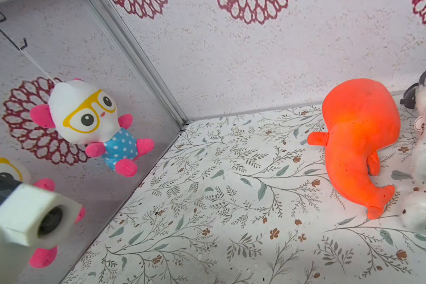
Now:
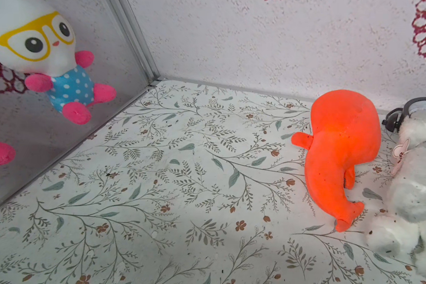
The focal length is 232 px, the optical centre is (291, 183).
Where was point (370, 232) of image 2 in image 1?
[404, 211]
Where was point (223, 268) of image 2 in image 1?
[263, 277]
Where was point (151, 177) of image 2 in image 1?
[191, 207]
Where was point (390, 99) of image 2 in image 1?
[405, 78]
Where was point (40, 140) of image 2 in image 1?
[103, 197]
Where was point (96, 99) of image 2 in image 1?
[139, 152]
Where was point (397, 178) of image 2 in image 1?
[418, 147]
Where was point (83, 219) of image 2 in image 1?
[141, 255]
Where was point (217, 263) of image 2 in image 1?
[258, 273]
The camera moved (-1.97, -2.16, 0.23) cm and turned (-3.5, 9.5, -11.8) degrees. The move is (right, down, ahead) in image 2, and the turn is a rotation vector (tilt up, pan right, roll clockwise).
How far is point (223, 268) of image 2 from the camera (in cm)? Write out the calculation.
Same point in image 1: (263, 277)
Lens distortion: small, but non-square pixels can throw off triangulation
Estimated depth ≈ 30.3 cm
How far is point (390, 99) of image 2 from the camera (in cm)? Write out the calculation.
Same point in image 1: (405, 78)
Lens distortion: small, but non-square pixels can throw off triangulation
Estimated depth ≈ 52.4 cm
